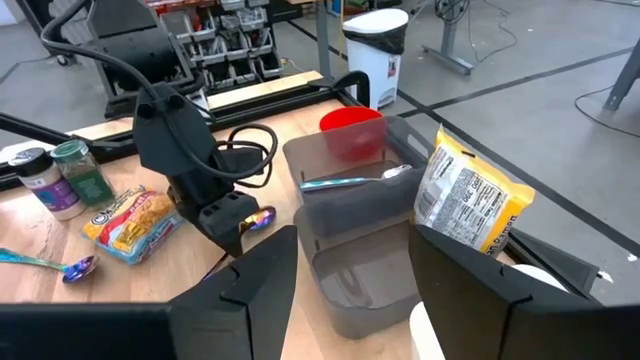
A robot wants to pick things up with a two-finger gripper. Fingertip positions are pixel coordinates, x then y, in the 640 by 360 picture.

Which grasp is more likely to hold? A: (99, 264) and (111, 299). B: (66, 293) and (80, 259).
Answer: B

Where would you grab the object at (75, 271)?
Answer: [[55, 270], [105, 277]]

